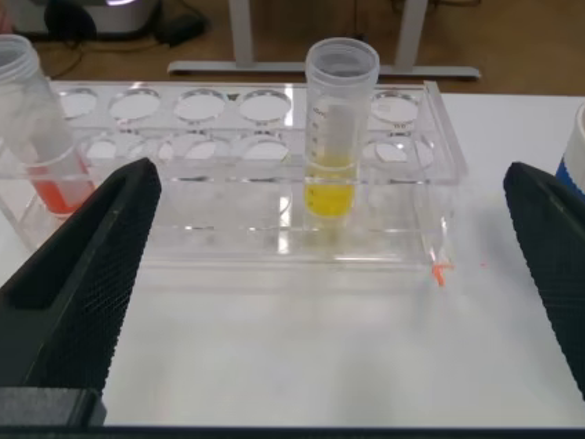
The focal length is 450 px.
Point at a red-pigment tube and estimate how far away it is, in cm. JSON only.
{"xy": [28, 122], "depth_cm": 20.7}
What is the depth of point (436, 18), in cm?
206.0
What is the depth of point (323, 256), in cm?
27.1
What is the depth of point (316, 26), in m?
2.00
